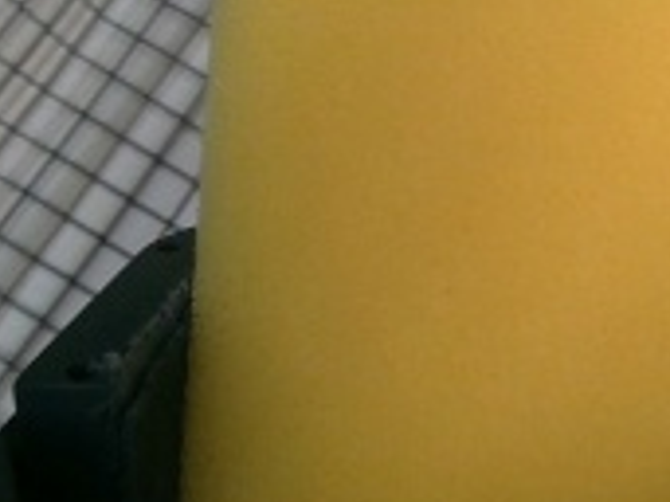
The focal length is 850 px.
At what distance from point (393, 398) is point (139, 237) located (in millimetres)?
177

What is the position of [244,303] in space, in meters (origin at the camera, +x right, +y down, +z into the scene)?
(-0.007, 0.004, 0.075)

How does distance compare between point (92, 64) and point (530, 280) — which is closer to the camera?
point (530, 280)

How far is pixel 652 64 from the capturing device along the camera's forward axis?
7.1cm

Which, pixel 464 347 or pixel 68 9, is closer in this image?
pixel 464 347

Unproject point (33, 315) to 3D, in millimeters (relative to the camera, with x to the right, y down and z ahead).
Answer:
(-78, 17, 239)

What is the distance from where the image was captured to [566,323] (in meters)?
0.07

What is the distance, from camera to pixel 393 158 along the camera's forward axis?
0.07 m

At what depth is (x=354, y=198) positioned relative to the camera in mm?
74

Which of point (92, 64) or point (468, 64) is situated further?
point (92, 64)

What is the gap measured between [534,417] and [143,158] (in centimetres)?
19.0

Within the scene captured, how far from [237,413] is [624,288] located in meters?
0.04

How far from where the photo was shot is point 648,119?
7.0 cm

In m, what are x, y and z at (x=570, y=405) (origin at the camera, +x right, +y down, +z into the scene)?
(0.020, 0.013, 0.070)

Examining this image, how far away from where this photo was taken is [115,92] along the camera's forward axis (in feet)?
0.81

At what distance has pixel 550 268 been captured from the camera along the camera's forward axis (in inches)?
2.79

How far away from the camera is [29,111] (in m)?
0.25

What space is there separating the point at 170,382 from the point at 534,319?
0.03 metres

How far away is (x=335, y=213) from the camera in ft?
0.24
